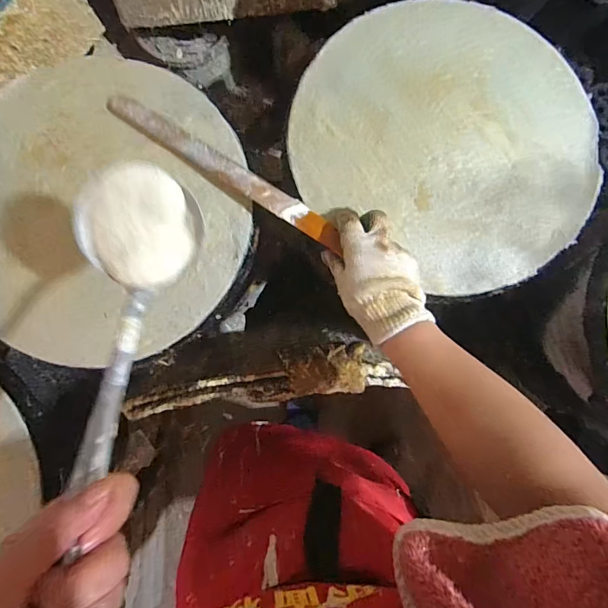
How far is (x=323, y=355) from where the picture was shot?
579 millimetres

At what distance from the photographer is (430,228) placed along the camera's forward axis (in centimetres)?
47.5

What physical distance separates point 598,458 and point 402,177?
69.6cm

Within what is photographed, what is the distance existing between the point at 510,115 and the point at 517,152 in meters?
0.048

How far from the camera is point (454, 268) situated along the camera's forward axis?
47.8 cm

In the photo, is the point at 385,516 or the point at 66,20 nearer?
the point at 385,516

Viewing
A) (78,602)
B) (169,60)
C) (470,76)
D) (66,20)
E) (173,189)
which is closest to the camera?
(78,602)

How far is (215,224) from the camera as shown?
480 mm

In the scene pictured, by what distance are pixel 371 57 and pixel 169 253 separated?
0.382 meters

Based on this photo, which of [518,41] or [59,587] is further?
[518,41]

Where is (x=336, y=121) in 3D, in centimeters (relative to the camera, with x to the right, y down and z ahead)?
(4.2, -23.2, 47.8)

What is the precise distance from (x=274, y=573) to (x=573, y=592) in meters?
0.252

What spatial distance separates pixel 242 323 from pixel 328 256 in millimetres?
363

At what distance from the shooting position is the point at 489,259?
0.477 meters

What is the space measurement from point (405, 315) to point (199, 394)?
1.097 feet

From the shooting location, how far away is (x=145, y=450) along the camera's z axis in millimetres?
776

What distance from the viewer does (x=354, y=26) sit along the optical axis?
0.486 meters

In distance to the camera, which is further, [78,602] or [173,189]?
[173,189]

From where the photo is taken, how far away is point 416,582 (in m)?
0.221

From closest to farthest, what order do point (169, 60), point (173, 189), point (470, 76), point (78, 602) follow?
point (78, 602) < point (173, 189) < point (470, 76) < point (169, 60)

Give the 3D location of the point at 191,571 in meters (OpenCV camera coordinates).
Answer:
(-0.119, 0.282, 0.450)

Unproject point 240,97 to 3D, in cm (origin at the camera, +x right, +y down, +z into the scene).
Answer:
(-20.2, -66.4, 120.3)

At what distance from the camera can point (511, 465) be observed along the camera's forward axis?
1.016ft
